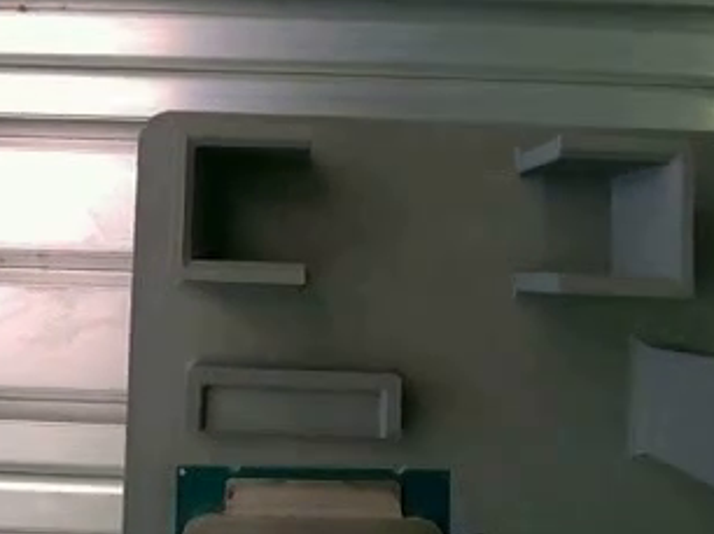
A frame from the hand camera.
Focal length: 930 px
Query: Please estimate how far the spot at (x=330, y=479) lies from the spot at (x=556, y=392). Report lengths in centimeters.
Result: ~12.1 cm
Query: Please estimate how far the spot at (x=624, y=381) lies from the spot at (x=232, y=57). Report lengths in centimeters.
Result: ~14.6 cm
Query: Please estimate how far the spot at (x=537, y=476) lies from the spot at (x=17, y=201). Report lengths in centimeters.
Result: ~16.8 cm
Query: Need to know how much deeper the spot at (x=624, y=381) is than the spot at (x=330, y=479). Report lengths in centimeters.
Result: ~10.7 cm
